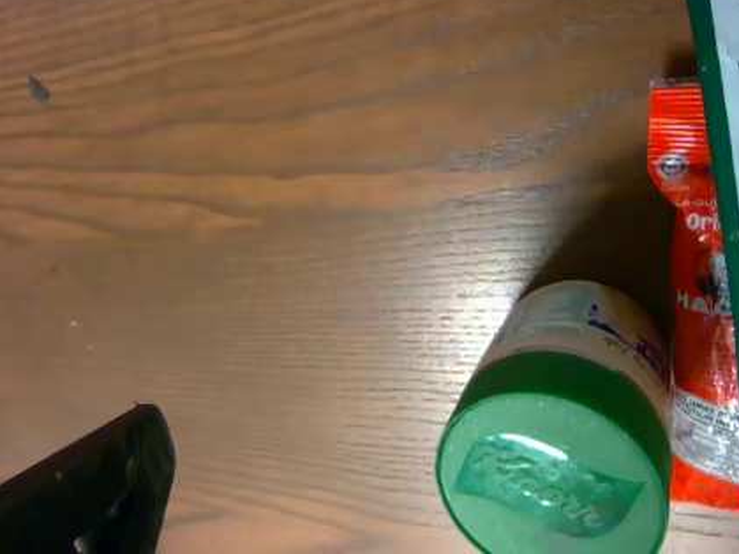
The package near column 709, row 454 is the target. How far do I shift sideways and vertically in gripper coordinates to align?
right 9.2 cm / down 8.2 cm
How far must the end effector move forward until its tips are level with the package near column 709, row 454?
7.8 cm
